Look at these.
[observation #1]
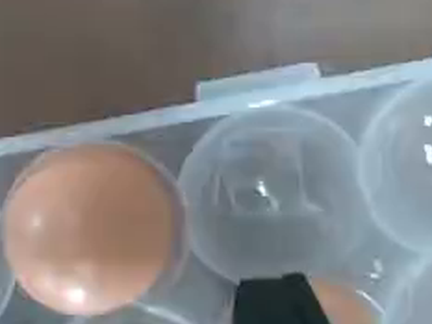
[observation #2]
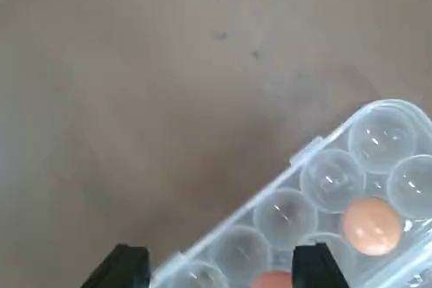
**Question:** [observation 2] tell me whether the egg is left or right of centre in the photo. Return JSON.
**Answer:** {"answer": "right"}

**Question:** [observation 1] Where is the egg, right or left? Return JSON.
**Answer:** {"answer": "left"}

